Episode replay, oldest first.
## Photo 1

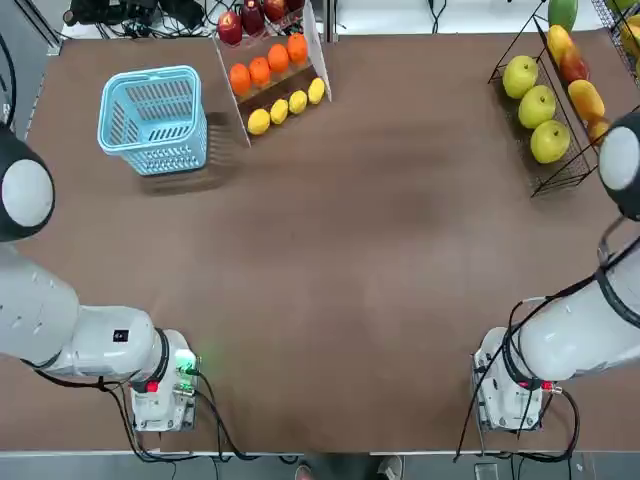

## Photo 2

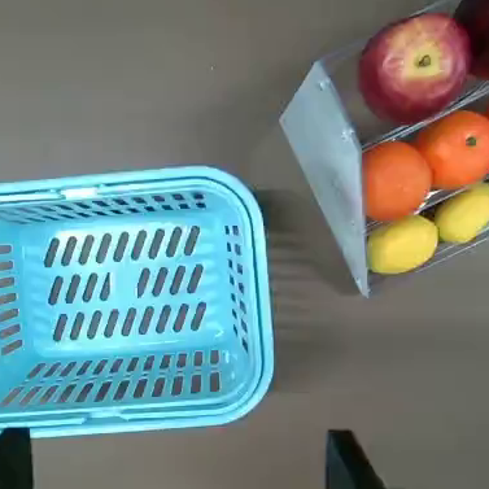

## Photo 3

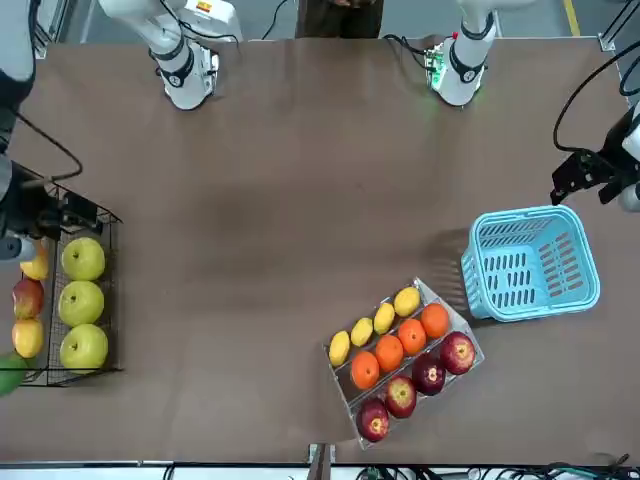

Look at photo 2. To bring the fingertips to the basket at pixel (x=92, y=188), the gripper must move ten centimetres left, nine centimetres up and thirty centimetres forward.
